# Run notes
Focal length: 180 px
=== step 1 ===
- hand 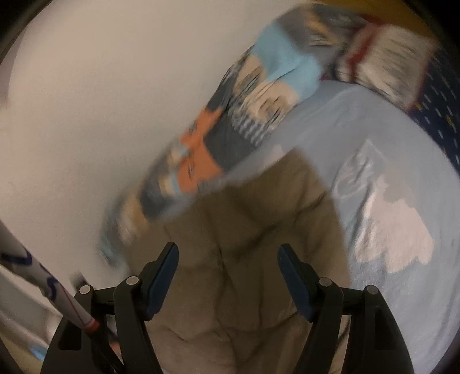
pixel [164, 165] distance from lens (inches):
26.6
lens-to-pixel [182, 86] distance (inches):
31.1
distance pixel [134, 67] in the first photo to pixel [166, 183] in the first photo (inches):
27.7
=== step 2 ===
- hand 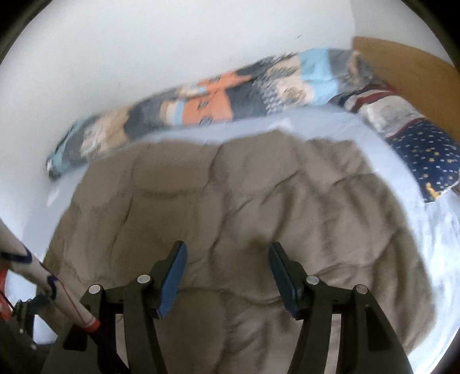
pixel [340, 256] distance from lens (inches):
4.3
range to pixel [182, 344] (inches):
3.3
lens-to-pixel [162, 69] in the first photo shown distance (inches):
27.7
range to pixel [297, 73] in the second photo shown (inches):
19.8
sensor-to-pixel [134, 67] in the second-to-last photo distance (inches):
26.1
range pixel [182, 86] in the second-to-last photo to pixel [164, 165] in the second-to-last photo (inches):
18.8
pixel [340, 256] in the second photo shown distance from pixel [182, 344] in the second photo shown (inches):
5.1
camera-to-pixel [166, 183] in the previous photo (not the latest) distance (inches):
25.0
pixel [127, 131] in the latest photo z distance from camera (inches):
24.0
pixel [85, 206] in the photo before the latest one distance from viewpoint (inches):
40.3
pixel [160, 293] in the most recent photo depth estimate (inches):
2.6
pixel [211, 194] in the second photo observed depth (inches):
6.6
